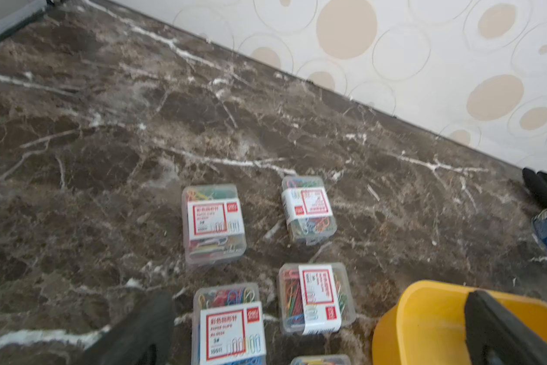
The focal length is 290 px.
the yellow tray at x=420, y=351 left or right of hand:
Right
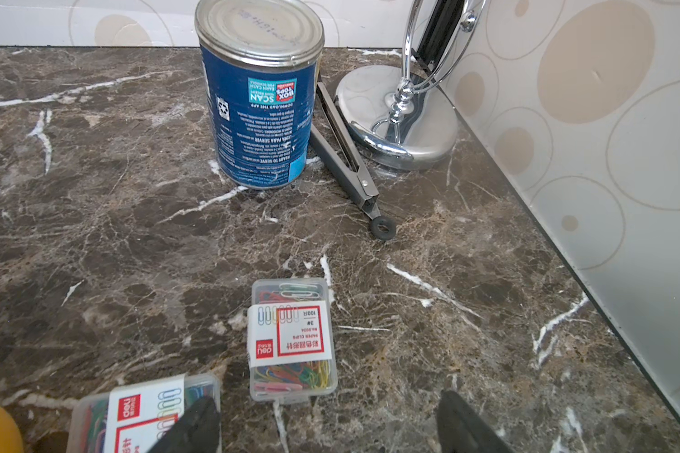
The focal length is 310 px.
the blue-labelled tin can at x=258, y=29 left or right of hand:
Left
